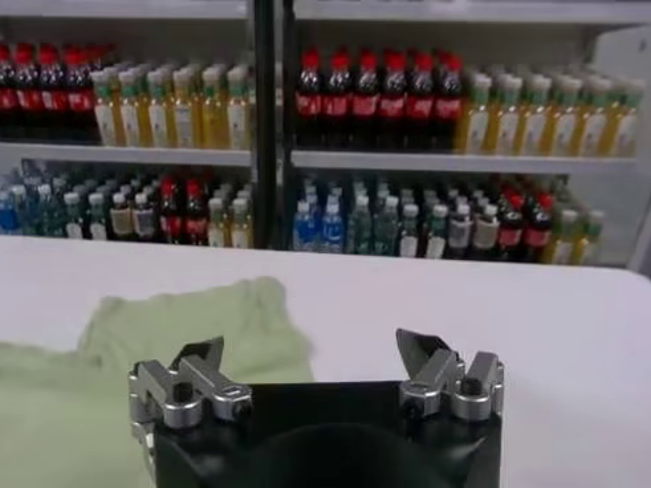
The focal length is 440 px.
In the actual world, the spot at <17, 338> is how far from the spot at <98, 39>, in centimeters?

about 131.4 cm

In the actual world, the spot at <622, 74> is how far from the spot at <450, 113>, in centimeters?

about 52.7 cm

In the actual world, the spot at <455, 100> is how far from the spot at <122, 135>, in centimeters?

about 89.2 cm

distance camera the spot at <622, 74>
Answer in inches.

about 48.5 in

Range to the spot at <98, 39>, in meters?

about 1.336 m

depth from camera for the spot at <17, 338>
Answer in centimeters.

about 34.7 cm

